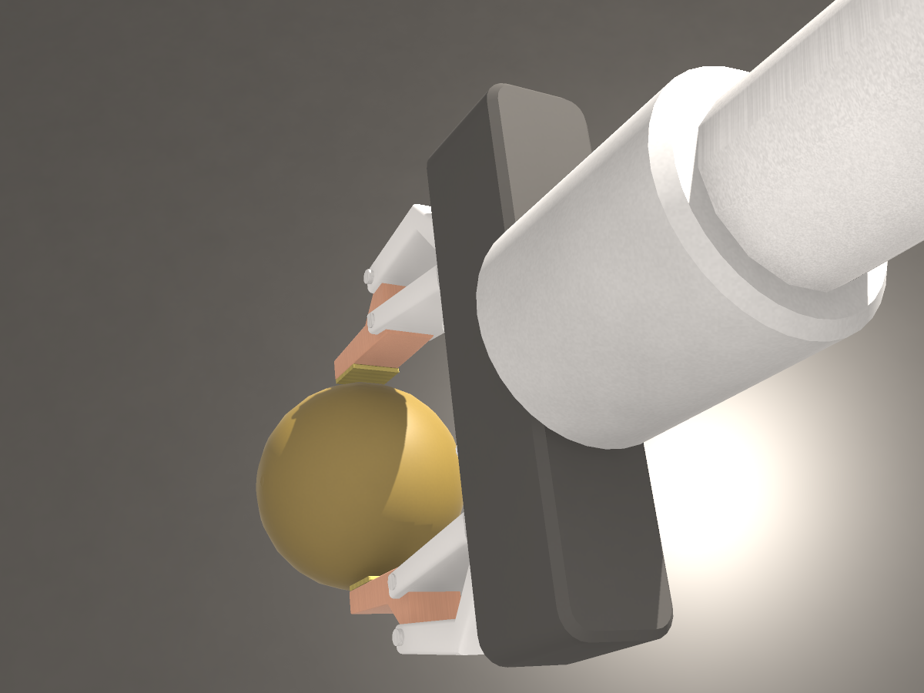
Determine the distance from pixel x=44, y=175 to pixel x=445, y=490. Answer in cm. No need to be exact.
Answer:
164
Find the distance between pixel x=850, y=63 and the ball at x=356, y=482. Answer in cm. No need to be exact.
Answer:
20
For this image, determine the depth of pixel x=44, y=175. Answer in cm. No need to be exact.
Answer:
180
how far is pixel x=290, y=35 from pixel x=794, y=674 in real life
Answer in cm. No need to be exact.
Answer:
134
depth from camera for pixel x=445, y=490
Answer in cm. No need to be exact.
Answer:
34
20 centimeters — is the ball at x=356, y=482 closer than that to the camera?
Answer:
No.
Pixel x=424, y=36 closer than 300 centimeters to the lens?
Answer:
Yes.
